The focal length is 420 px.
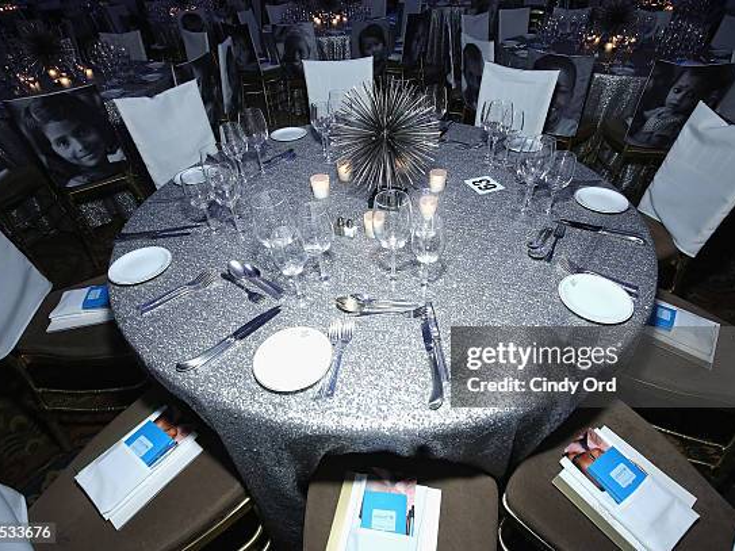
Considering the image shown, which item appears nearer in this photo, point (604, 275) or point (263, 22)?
point (604, 275)

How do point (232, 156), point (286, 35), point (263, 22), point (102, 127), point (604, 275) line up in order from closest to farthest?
point (604, 275)
point (232, 156)
point (102, 127)
point (286, 35)
point (263, 22)

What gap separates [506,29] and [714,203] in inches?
140

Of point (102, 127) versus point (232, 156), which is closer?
point (232, 156)

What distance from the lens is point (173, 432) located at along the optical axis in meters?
1.24

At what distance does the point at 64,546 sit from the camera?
106 cm

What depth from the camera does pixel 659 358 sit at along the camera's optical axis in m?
1.40

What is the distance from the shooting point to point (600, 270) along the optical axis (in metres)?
1.19

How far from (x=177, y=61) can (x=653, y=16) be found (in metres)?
5.13

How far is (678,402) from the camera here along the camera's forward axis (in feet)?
4.48

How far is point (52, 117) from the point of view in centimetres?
233

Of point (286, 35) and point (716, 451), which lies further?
point (286, 35)

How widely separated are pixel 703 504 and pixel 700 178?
1351 mm

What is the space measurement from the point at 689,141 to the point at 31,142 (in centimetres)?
331

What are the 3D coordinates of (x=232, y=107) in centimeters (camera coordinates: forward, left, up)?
(346, 110, 137)

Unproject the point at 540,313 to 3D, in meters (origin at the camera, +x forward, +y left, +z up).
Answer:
(1.06, -0.44, -0.10)

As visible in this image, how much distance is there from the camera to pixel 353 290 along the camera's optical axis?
3.82 ft

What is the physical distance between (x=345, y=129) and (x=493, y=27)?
4.84 metres

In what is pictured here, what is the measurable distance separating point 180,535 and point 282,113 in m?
4.71

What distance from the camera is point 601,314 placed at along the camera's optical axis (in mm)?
1037

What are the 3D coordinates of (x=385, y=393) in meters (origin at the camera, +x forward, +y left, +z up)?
(0.91, -0.04, -0.25)

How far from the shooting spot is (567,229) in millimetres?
1354

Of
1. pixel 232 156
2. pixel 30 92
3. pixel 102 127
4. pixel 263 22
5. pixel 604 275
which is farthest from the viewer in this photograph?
pixel 263 22
